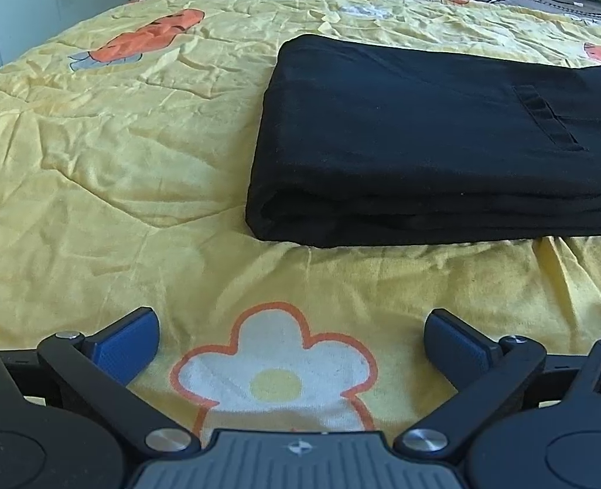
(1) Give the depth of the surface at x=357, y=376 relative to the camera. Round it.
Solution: 14 cm
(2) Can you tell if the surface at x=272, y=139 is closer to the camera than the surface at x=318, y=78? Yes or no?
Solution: yes
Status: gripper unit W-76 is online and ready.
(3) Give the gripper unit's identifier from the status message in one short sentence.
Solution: The gripper unit's identifier is W-76.
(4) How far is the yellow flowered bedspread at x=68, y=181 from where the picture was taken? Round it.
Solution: 22 cm
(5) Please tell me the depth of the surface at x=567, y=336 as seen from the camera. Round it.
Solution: 14 cm
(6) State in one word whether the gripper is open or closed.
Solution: Open
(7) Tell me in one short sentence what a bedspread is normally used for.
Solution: It is normally used to cover a bed.
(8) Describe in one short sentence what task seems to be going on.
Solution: The gripper seems to be handling or folding a black garment or cloth.
